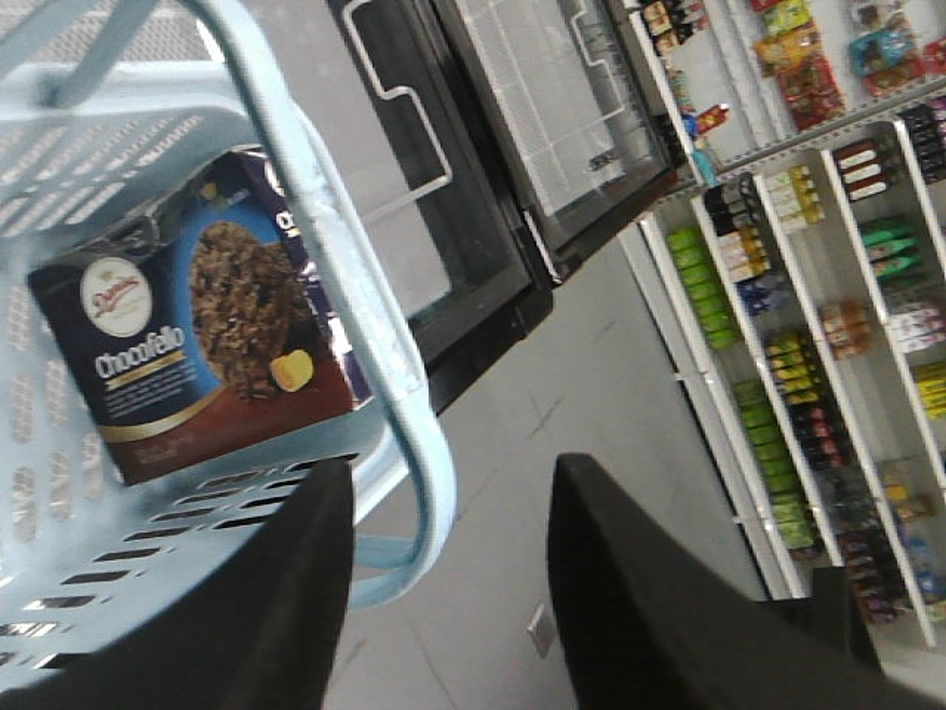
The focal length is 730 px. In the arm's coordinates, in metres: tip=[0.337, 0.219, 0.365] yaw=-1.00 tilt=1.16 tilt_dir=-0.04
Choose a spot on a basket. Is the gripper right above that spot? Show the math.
Basket: pixel (356, 311)
Spot straight below the gripper: left of the image
Error right in the image ≈ 0.013 m
Error up in the image ≈ 0.054 m
Image right, in the arm's axes = (cos(yaw), sin(yaw)) = (cos(-1.00), sin(-1.00)) = (0.540, -0.841)
Image up, in the arm's axes = (-sin(yaw), cos(yaw)) = (0.841, 0.540)
Move = error right × image right + error up × image up = 0.013 × (0.540, -0.841) + 0.054 × (0.841, 0.540) = (0.052, 0.018) m
Target = tip + move = (0.337, 0.219) + (0.052, 0.018) = (0.389, 0.237) m
Distance to move = √(0.052² + 0.018²) = 0.055 m
Lined up (within 0.02 m)? 0.055 ≥ 0.02, so no
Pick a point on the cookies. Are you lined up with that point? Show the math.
Cookies: pixel (194, 357)
Spot straight below the gripper: left of the image
Error right in the image ≈ 0.082 m
Error up in the image ≈ 0.110 m
Image right, in the arm's axes = (cos(yaw), sin(yaw)) = (cos(-1.00), sin(-1.00)) = (0.540, -0.841)
Image up, in the arm's axes = (-sin(yaw), cos(yaw)) = (0.841, 0.540)
Move = error right × image right + error up × image up = 0.082 × (0.540, -0.841) + 0.110 × (0.841, 0.540) = (0.137, -0.010) m
Target = tip + move = (0.337, 0.219) + (0.137, -0.010) = (0.474, 0.209) m
Distance to move = √(0.137² + (-0.010)²) = 0.137 m
Lined up (within 0.02 m)? 0.137 ≥ 0.02, so no
